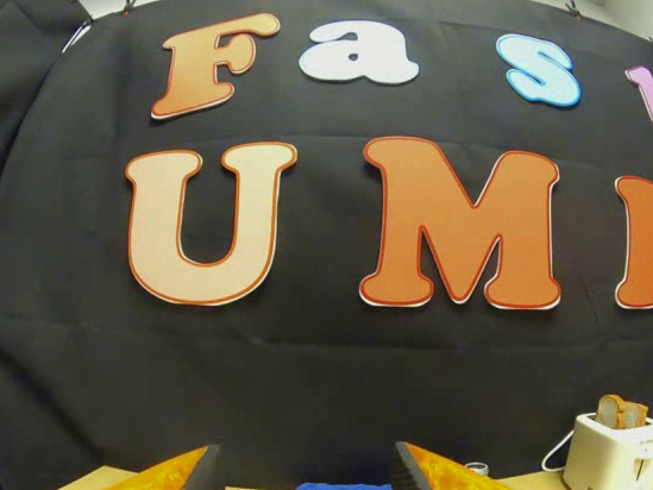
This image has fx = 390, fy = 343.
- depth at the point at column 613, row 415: 44.7 cm
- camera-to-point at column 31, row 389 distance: 52.3 cm
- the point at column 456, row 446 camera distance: 55.5 cm
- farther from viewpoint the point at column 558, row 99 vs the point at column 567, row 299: the point at column 558, row 99
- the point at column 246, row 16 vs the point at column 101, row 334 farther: the point at column 246, row 16
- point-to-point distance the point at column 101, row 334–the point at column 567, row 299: 83.7 cm
